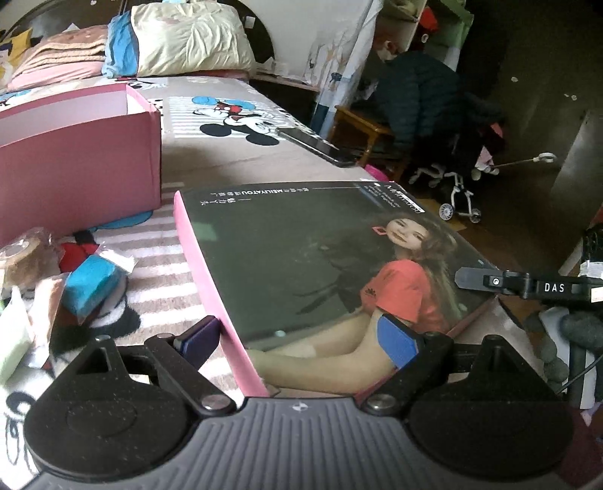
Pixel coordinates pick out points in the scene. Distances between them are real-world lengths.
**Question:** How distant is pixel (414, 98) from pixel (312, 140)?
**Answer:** 44.9 inches

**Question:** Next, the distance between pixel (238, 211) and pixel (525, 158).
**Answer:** 85.7 inches

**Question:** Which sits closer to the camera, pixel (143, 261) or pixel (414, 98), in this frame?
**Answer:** pixel (143, 261)

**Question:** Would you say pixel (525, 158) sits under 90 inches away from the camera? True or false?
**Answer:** true

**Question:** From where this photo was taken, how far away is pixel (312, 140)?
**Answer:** 21.5 inches

